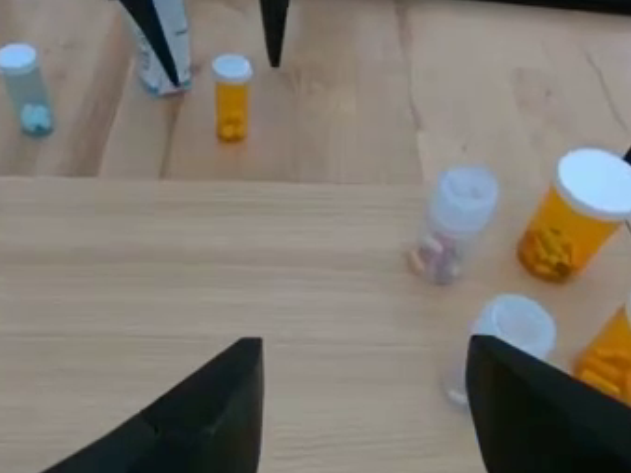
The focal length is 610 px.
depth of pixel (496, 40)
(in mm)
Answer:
585 millimetres
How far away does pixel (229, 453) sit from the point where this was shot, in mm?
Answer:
77 millimetres
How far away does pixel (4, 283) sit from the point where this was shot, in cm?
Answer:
30.6 centimetres
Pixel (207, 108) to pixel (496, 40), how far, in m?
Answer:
0.293 metres
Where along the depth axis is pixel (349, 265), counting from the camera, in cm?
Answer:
33.8 centimetres
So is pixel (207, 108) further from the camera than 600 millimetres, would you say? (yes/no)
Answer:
no
